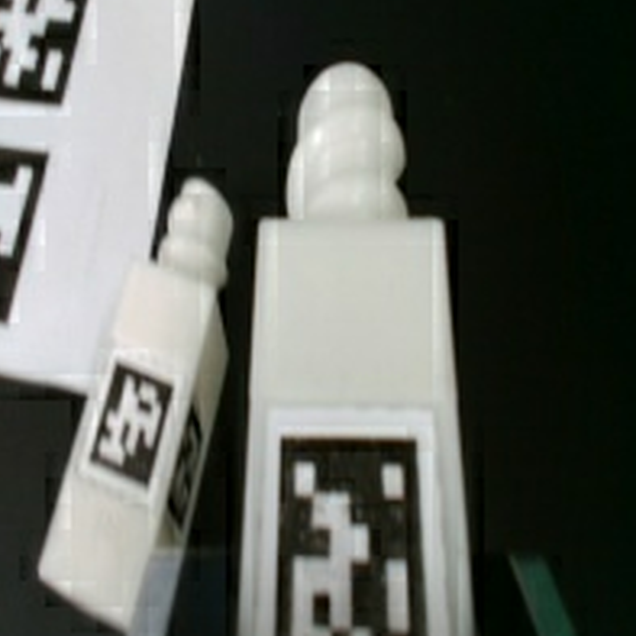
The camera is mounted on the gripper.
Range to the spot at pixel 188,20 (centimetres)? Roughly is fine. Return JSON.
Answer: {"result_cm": 23}
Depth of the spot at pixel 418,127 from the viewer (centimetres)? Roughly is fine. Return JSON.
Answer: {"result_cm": 22}
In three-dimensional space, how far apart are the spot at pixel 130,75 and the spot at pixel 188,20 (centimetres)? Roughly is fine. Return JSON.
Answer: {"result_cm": 3}
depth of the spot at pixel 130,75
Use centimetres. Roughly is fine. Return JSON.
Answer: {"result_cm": 22}
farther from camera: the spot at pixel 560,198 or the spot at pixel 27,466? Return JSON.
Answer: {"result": "spot at pixel 560,198"}
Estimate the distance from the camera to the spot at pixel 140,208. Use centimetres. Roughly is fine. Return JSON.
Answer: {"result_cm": 21}
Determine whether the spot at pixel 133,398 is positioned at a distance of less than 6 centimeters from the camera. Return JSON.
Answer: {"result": false}
